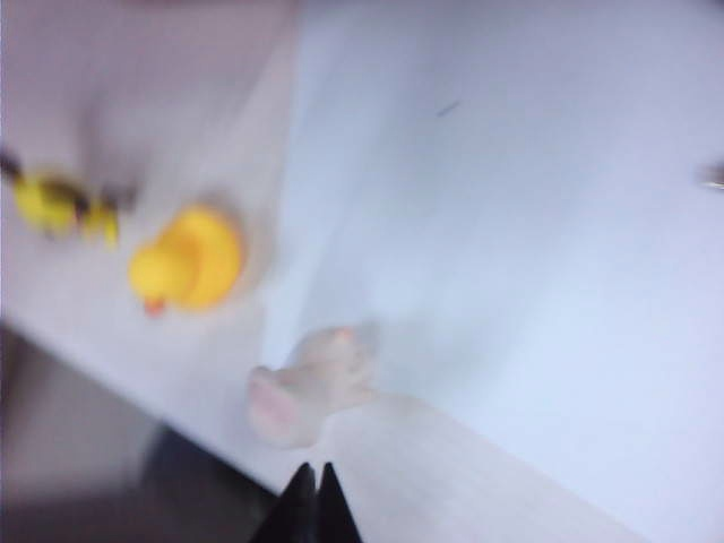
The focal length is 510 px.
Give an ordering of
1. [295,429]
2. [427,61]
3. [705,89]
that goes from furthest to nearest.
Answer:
1. [427,61]
2. [705,89]
3. [295,429]

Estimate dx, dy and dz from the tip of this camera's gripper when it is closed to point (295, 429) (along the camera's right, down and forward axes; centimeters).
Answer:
(-1.5, 1.6, 7.5)

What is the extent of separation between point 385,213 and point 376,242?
1.5 cm

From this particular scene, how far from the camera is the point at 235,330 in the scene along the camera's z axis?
24.4cm

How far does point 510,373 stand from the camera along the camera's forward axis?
21.3 centimetres

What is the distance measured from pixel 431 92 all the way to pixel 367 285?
0.10 meters

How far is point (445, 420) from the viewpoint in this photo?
8.46 inches

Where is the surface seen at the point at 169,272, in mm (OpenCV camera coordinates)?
(-83, 1, 214)

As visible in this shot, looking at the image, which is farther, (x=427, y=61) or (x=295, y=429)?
(x=427, y=61)

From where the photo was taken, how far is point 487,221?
228 millimetres

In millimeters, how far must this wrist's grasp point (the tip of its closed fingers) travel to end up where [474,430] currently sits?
130

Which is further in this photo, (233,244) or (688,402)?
(233,244)

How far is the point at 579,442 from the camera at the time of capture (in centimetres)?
20.2

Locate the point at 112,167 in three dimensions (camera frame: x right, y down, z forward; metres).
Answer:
(-0.139, -0.055, 0.280)

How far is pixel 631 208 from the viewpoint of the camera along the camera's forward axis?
21.6 cm

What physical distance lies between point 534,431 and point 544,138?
0.13 meters

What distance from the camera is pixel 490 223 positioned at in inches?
8.96

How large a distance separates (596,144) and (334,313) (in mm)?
137

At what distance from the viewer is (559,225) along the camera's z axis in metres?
0.22

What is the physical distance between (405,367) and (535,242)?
0.255 ft

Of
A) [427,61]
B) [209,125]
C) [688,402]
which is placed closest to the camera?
[688,402]

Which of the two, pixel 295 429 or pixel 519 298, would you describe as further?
pixel 519 298

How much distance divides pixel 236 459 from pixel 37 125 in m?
0.23

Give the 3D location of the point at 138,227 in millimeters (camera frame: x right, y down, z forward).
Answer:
(-119, -22, 268)

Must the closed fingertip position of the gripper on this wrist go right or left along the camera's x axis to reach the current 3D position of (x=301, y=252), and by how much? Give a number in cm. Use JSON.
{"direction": "left", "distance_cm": 2.3}

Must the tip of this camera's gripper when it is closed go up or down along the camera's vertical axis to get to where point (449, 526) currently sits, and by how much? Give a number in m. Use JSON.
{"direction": "down", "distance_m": 0.065}

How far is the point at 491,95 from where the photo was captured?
0.790 ft
